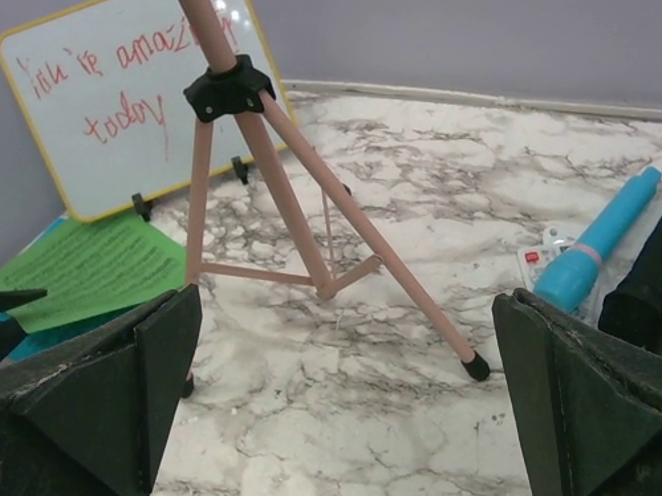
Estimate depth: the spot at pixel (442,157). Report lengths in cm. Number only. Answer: 69
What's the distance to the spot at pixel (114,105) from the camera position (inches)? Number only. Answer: 29
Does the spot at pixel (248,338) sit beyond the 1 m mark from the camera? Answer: no
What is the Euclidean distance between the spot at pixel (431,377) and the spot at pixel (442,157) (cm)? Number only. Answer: 32
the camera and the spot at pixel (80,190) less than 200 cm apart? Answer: yes
